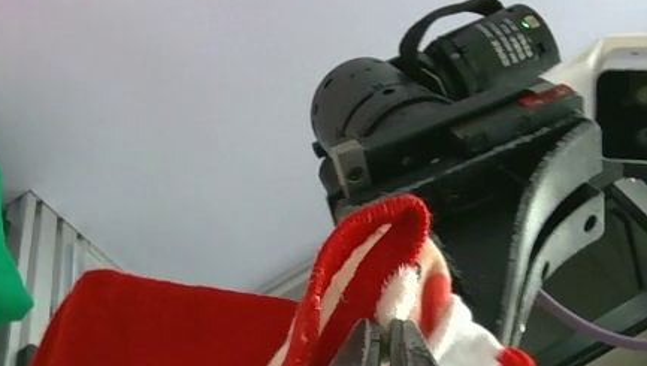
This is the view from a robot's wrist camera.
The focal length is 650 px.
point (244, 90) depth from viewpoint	28.3 in
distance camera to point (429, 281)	6.4 in
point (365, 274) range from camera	6.1 in
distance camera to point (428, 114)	9.7 in
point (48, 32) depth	25.0 in
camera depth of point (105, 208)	29.7 in
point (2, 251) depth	22.1 in
